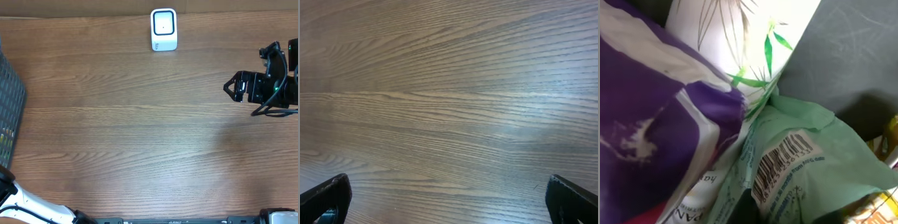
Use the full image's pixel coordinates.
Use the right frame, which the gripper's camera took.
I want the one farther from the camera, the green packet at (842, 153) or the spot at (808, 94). the spot at (808, 94)
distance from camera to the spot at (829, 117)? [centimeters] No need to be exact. 10 centimeters
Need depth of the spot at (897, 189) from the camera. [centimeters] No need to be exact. 9 centimeters
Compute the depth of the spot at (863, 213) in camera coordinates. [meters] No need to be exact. 0.09 meters
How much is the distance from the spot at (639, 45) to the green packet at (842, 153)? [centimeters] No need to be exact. 7 centimeters
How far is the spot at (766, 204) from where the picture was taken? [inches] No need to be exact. 3 inches
